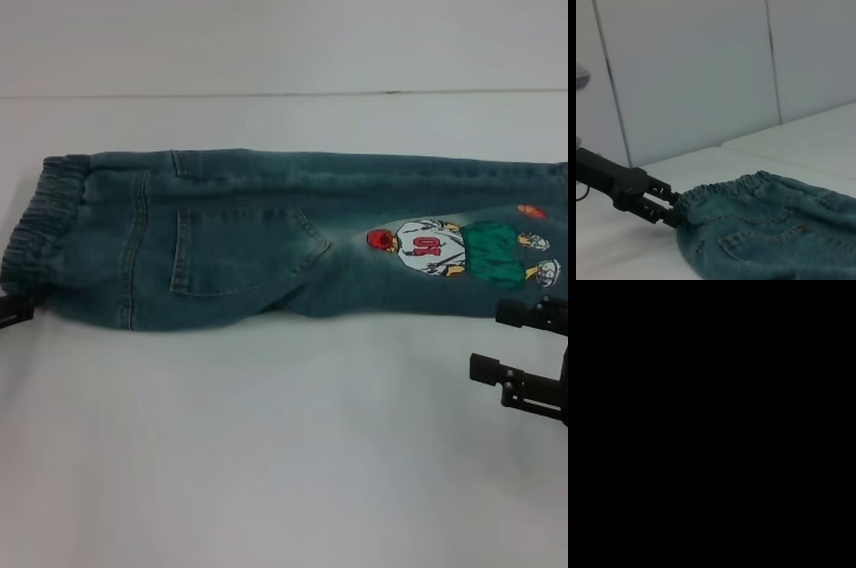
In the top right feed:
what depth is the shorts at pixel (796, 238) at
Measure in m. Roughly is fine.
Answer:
Measured from the camera, the shorts at pixel (796, 238) is 0.47 m away.
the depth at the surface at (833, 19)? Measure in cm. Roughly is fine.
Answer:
The surface at (833, 19) appears at a camera distance of 104 cm.
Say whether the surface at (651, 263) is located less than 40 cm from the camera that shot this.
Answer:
No
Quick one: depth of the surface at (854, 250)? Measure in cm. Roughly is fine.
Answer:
In camera coordinates, the surface at (854, 250) has a depth of 43 cm.
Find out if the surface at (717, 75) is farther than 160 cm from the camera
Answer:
No
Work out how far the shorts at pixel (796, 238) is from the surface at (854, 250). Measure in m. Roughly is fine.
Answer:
Between the shorts at pixel (796, 238) and the surface at (854, 250), the distance is 0.06 m.
